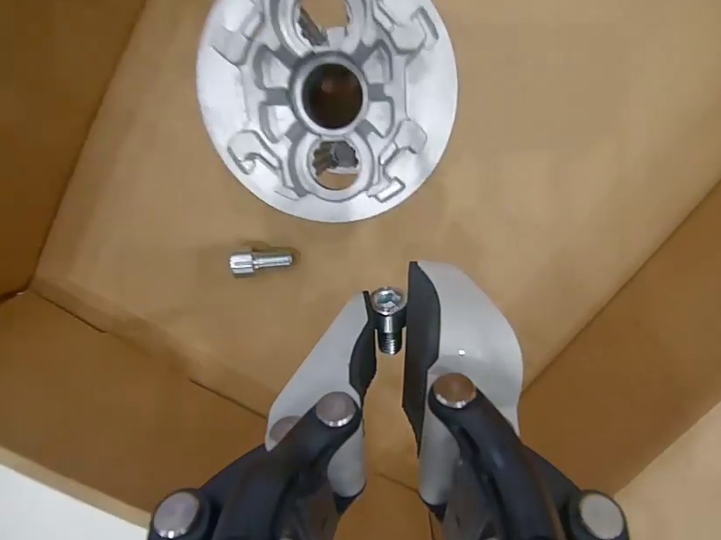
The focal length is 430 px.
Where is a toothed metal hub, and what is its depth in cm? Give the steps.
Pixel: (333, 125)
Opposite edges: (197, 81), (456, 81)
Apparent size = 456 - 197 = 259 px
Real size: about 5.4 cm
Distance = focal length * real size / apparent size = 430 * 5.4 / 259 = 9.0 cm
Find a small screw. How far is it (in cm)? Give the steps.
Pixel: (247, 263)
Opposite edges: (229, 263), (294, 263)
Apparent size = 294 - 229 = 65 px
Real size: about 2.4 cm
Distance = focal length * real size / apparent size = 430 * 2.4 / 65 = 15.9 cm
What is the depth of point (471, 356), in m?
0.096
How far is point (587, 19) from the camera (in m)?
0.139
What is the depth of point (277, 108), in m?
0.090
